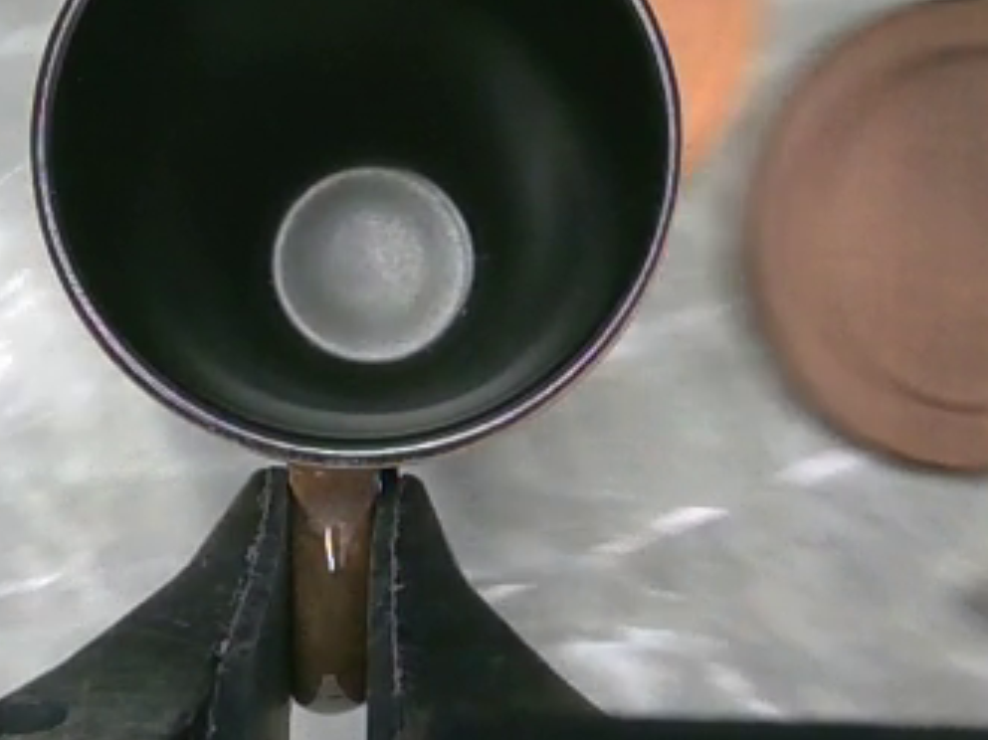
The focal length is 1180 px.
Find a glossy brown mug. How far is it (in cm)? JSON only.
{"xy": [353, 108], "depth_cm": 16.6}
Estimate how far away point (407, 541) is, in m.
0.118
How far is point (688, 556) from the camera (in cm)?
22.3
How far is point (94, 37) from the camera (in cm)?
12.4
